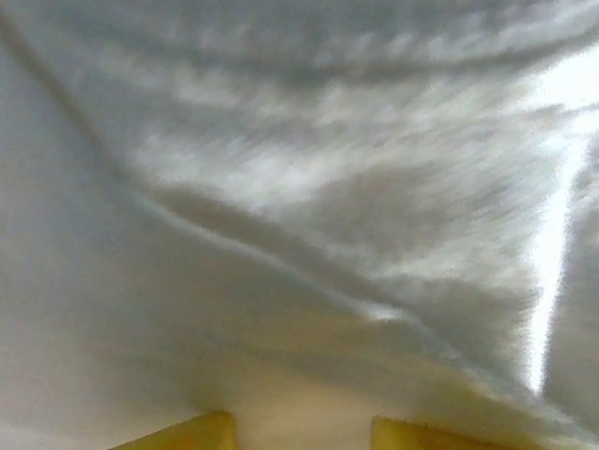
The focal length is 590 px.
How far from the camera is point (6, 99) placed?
69 millimetres

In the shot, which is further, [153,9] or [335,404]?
[335,404]

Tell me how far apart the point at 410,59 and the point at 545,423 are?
0.051m

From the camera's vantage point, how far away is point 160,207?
0.071 m

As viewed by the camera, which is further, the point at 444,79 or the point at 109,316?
the point at 109,316

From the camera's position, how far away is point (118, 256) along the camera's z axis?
0.250 ft

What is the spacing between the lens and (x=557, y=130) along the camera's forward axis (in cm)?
6.2

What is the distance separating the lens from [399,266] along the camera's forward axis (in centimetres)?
7.1

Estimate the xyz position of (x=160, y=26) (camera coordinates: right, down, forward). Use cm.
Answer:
(-1.5, -2.1, 6.2)

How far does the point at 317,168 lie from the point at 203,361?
0.035m

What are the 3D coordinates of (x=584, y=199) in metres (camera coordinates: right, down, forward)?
(0.032, -0.003, 0.066)

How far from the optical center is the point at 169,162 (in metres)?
0.069

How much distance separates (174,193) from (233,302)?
0.055ft

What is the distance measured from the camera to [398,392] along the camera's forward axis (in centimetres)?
8.1

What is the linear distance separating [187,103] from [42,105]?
1.8 centimetres

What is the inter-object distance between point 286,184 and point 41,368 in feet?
0.173

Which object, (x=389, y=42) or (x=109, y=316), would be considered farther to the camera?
(x=109, y=316)

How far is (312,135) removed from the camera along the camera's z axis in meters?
0.066

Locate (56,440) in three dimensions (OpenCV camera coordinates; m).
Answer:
(-0.042, 0.037, 0.100)

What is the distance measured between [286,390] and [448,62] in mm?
51

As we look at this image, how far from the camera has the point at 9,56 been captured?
0.066 metres
